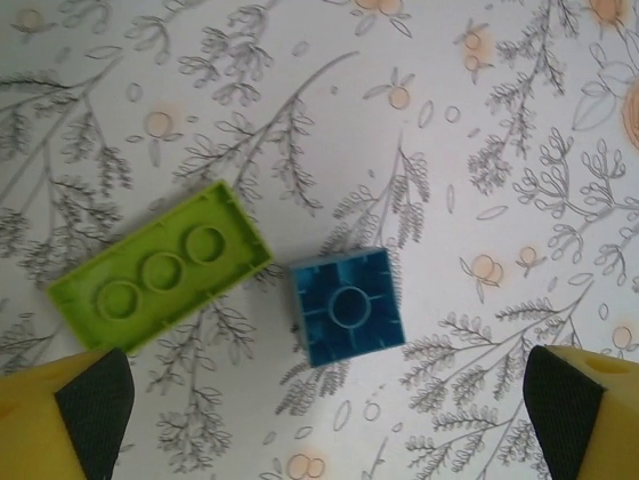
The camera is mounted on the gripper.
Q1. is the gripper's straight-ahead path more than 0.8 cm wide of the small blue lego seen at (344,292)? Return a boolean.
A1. True

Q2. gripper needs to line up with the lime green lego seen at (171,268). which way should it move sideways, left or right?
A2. Left.

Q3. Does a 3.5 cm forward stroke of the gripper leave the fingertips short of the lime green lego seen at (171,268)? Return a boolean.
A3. True

